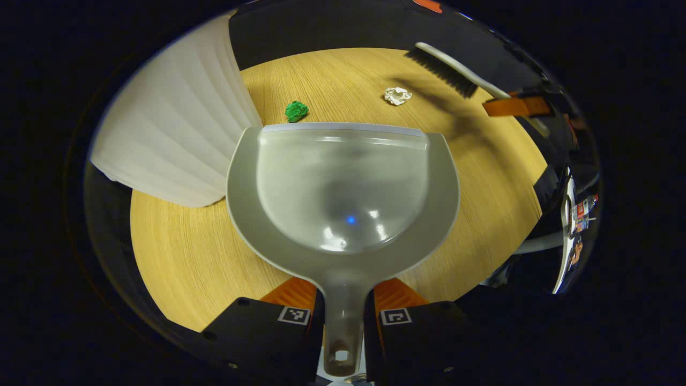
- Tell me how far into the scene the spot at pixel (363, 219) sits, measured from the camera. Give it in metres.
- The spot at pixel (363, 219) sits about 0.16 metres away.
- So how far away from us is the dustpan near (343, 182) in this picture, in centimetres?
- Roughly 17 centimetres from the viewpoint.
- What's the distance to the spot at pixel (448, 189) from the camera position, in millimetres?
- Somewhere near 138 millimetres.
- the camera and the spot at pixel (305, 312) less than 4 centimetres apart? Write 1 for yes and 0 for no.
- 0
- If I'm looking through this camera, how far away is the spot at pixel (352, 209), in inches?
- Estimated at 6 inches.
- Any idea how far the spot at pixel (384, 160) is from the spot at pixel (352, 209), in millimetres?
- That's roughly 65 millimetres.
